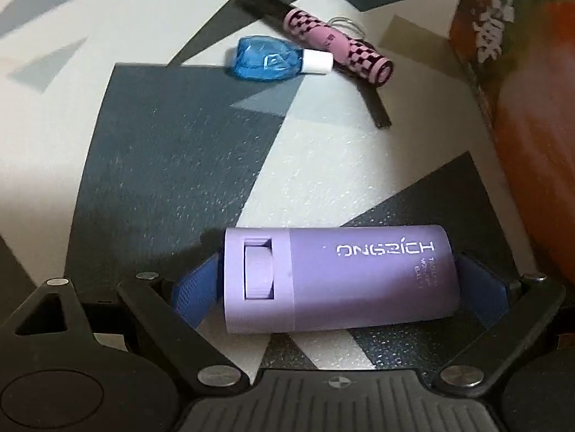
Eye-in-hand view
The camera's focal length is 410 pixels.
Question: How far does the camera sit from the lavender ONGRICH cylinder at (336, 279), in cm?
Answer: Looks like 13.3 cm.

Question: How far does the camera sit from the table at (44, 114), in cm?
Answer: Looks like 19.0 cm.

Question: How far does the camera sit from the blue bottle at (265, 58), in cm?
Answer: Looks like 22.1 cm.

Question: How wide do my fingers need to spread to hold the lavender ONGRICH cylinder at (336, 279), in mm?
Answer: The lavender ONGRICH cylinder at (336, 279): about 36 mm.

